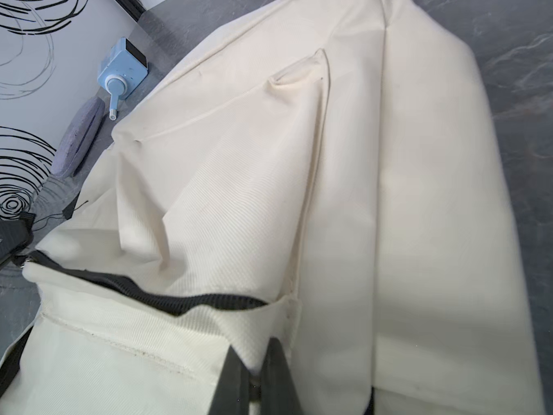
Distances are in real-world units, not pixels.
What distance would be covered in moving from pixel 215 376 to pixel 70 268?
0.12 metres

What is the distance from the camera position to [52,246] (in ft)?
0.58

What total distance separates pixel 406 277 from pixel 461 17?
0.18m

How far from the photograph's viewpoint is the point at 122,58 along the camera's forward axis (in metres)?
0.44

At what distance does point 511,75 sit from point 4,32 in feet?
2.69

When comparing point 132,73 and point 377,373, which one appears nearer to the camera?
point 377,373

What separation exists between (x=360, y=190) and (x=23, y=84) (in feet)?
2.51

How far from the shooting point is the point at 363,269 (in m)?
0.12

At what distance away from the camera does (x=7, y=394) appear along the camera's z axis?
192 millimetres

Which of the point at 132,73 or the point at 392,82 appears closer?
the point at 392,82

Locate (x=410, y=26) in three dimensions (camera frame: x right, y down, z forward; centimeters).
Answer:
(6.8, -8.7, 14.4)

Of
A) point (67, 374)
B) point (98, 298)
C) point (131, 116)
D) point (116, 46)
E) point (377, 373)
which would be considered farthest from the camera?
point (116, 46)

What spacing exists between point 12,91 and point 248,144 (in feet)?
2.27

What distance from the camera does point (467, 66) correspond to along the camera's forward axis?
0.434ft

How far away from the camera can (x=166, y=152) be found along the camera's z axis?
0.24 m

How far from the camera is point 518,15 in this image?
177 millimetres

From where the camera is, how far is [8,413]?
180 millimetres

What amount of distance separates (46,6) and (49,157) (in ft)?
1.02

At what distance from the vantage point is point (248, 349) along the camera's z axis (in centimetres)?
8.2

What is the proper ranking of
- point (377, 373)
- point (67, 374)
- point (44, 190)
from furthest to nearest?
point (44, 190), point (67, 374), point (377, 373)

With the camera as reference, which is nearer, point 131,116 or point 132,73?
point 131,116

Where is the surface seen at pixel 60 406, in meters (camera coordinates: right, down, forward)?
(-0.126, 0.107, 0.153)

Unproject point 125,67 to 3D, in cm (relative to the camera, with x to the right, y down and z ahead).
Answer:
(-26.3, -22.6, 44.8)
